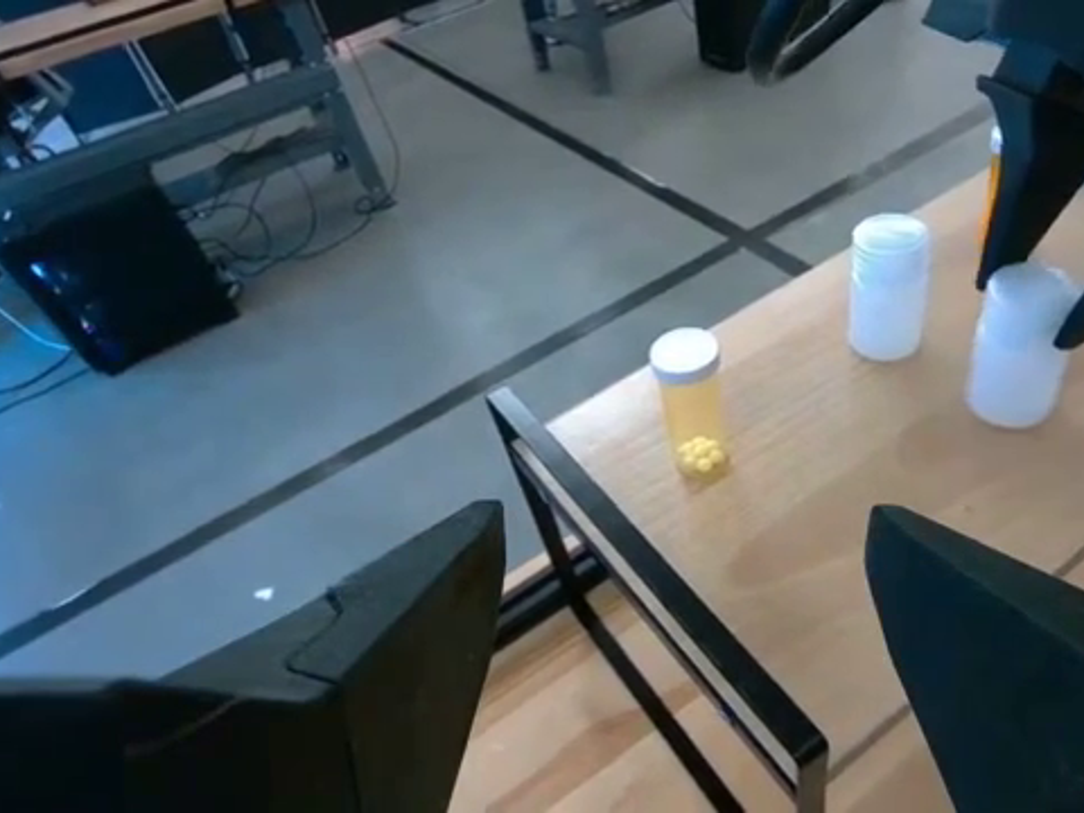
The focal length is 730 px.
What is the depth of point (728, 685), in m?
0.219
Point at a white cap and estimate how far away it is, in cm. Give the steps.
Pixel: (687, 348)
Opposite edges: (649, 356), (719, 356)
Size in the image = 719 - 649 = 70 px
Physical size ≈ 2.7 cm
Distance = focal length * physical size / size in the image = 730 * 2.7 / 70 = 28.2 cm
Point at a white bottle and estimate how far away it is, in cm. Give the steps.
Pixel: (1019, 362)
Opposite edges: (1005, 428), (1038, 262)
Size in the image = sqrt((1038 - 1005)^2 + (428 - 262)^2) = 169 px
Physical size ≈ 6.8 cm
Distance = focal length * physical size / size in the image = 730 * 6.8 / 169 = 29.4 cm
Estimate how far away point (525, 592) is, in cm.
44.4
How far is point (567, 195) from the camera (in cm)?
272.6
